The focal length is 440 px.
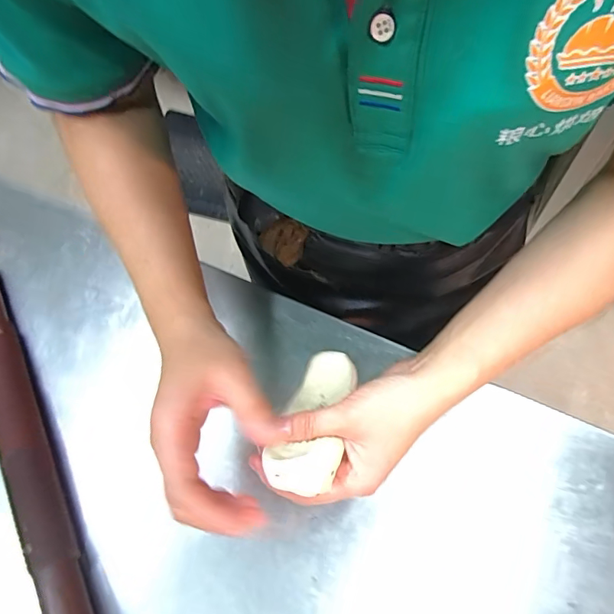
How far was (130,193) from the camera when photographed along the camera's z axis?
32.6 centimetres

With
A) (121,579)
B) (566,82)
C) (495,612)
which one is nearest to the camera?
(566,82)

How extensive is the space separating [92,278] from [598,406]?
4.325ft

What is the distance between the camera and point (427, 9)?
174 mm

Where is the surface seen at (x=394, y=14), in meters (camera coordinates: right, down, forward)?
(0.036, -0.116, 0.180)

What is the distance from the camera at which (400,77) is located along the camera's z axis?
0.632 feet

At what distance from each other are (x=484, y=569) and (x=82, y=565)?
1.031ft

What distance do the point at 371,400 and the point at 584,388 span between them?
1220 mm

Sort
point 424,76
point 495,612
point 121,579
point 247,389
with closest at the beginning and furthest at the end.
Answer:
point 424,76, point 247,389, point 495,612, point 121,579

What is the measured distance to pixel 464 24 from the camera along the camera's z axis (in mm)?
171

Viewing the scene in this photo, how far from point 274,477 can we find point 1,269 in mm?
387

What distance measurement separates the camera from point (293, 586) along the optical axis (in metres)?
0.34

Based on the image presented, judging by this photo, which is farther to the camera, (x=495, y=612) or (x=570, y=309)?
(x=495, y=612)

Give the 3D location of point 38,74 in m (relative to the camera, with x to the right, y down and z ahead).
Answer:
(-0.166, -0.144, 0.305)

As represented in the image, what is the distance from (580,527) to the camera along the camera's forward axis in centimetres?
32.1

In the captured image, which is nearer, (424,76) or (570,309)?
(424,76)

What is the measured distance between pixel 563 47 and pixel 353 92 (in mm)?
85

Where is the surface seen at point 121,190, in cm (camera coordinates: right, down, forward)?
(-12.7, -8.0, 32.8)

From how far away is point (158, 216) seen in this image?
33.0 centimetres

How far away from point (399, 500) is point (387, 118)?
1.007 feet

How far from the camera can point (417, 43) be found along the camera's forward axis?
0.18 m

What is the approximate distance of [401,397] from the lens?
0.904 feet

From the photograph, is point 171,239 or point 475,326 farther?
point 171,239
